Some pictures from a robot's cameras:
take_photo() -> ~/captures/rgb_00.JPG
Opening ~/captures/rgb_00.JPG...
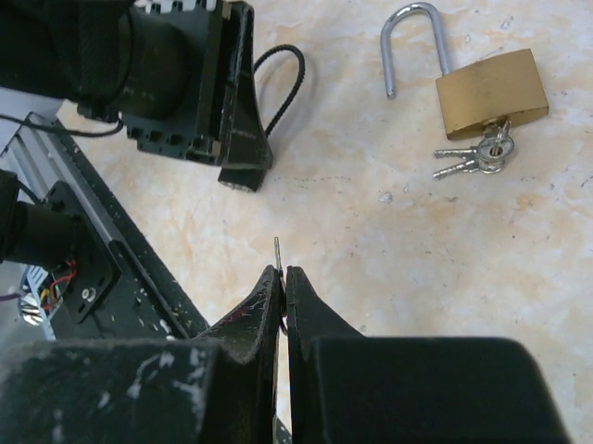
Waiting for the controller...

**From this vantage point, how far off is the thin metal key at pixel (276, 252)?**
27.1cm.

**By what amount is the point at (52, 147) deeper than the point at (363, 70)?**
22.4cm.

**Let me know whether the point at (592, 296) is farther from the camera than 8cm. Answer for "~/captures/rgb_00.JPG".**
Yes.

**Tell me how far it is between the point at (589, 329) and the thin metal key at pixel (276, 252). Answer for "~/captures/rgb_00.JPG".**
18.9cm.

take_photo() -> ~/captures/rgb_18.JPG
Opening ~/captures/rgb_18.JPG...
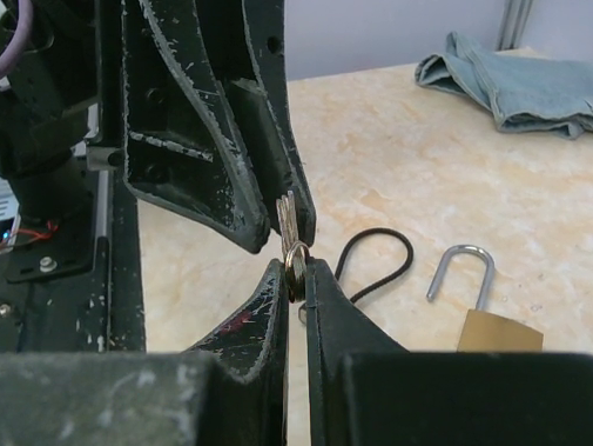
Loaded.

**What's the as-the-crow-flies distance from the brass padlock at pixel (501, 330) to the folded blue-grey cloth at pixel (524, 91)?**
38.0cm.

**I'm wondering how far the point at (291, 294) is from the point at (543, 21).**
89.0cm.

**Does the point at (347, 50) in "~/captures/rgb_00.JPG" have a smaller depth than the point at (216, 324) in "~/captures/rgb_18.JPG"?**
Yes.

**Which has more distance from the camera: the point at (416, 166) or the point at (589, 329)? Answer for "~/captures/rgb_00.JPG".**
The point at (416, 166).

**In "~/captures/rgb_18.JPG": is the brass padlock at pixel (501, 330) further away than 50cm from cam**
No.

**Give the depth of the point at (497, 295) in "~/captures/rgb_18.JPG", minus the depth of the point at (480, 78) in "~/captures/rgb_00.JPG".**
15.8cm.

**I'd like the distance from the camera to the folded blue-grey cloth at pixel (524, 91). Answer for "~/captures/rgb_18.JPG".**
58.4cm.

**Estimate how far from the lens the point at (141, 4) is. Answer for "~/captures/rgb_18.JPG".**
15.4cm.

